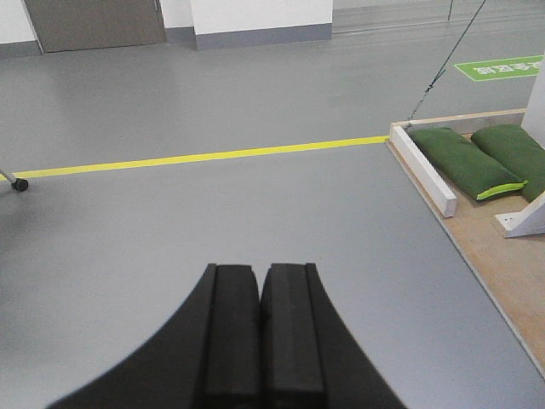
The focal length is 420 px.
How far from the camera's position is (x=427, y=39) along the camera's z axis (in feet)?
9.401

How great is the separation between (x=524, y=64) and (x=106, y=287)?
253.4 centimetres

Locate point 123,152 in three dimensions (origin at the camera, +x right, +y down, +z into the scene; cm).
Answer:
(-63.8, -15.5, 194.8)

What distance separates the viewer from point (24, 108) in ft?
7.922

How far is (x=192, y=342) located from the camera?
0.328ft

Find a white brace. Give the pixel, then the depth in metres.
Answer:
(524, 217), 1.295 metres

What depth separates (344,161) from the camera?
175.7 cm

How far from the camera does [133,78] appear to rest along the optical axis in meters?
2.672

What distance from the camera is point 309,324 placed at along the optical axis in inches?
4.36

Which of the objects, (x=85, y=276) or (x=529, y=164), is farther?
(x=529, y=164)

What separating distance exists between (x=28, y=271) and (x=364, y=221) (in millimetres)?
1114

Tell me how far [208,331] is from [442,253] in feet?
4.402

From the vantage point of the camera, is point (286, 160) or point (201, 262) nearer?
point (201, 262)

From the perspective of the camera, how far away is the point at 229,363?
3.87 inches

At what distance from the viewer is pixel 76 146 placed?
2.016 metres

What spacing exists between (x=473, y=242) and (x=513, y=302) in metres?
0.228

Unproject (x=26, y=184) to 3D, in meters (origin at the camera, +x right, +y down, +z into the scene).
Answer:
(-0.960, -0.005, 1.733)

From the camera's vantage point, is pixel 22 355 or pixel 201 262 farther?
pixel 201 262
